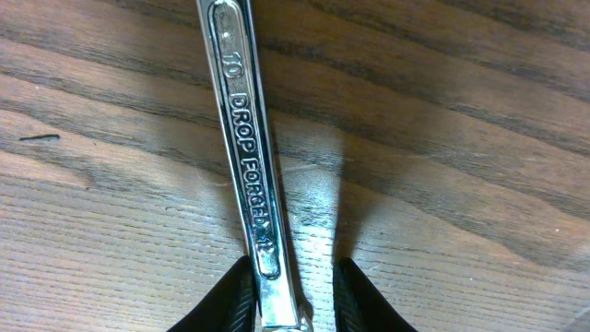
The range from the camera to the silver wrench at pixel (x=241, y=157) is 74 mm.
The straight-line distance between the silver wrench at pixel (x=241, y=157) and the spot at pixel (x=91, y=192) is 47 mm.
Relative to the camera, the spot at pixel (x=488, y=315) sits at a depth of 112 mm.
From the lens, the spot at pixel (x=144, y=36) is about 63 mm away.
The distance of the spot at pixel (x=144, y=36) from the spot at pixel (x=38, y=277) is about 98 mm.
